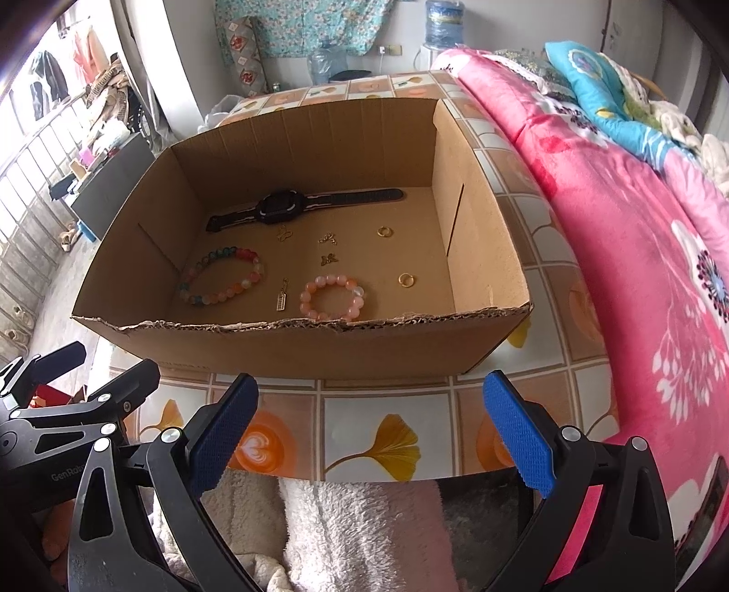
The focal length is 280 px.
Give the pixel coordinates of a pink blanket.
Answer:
[638, 227]

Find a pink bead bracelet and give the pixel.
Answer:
[332, 296]

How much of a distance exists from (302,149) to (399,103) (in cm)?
10.5

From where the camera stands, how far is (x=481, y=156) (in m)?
0.306

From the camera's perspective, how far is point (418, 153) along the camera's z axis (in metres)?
0.253

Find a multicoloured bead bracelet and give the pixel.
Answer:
(223, 283)

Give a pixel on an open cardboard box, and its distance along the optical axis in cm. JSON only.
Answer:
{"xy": [318, 345], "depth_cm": 12.5}

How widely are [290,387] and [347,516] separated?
4.43 inches

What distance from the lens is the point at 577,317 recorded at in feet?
0.643

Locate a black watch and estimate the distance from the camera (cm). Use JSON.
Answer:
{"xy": [280, 207], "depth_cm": 26.8}

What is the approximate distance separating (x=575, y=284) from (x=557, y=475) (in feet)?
0.727

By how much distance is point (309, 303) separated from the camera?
0.748 feet

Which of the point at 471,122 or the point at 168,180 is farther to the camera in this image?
the point at 471,122

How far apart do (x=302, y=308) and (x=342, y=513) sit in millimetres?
170

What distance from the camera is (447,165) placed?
21.0 cm

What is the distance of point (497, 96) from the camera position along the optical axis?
40.3cm

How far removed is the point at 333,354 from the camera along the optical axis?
137 mm

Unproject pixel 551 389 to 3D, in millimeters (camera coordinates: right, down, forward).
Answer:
(134, 68, 172)

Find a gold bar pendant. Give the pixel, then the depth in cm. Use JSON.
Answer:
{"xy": [281, 300], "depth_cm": 23.1}

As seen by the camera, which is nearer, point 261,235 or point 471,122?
point 261,235

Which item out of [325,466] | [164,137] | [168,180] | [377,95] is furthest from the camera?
[164,137]

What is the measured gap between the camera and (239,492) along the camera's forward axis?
7.43 inches

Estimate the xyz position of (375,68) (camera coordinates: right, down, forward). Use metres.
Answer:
(0.015, -1.642, 1.484)
